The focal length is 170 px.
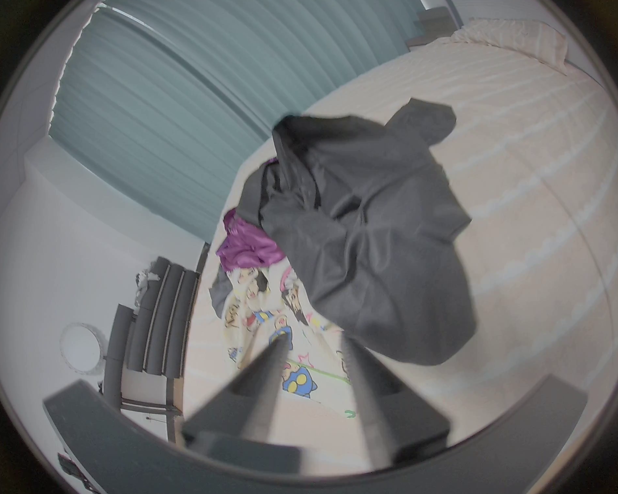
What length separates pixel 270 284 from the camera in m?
0.21

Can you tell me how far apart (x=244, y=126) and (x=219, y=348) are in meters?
1.47

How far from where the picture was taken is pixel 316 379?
160 millimetres

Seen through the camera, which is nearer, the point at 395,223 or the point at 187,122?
the point at 395,223

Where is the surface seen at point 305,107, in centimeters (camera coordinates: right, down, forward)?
(-2.7, -106.8, 106.5)

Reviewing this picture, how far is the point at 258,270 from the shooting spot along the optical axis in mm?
247

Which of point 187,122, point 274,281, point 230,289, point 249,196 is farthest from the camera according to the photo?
point 187,122

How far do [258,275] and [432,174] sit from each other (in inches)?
10.01

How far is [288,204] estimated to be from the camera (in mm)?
214

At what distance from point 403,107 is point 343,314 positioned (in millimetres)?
403

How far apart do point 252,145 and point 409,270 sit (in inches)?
61.42

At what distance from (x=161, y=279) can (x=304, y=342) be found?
195.3cm

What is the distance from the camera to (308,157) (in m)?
0.22

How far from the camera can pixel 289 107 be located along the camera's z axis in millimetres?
1051

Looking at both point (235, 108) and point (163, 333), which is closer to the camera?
point (235, 108)

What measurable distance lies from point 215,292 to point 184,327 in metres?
1.66

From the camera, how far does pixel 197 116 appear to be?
97.8 centimetres

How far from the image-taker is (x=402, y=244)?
0.10 meters

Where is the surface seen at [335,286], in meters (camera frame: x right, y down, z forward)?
(0.020, 0.030, 0.125)

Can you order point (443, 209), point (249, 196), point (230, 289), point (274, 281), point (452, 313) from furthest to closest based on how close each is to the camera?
1. point (230, 289)
2. point (249, 196)
3. point (274, 281)
4. point (443, 209)
5. point (452, 313)

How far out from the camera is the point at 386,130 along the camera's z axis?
0.18 metres

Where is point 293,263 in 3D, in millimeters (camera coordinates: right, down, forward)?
(-15, 16, 163)

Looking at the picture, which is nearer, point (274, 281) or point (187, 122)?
point (274, 281)
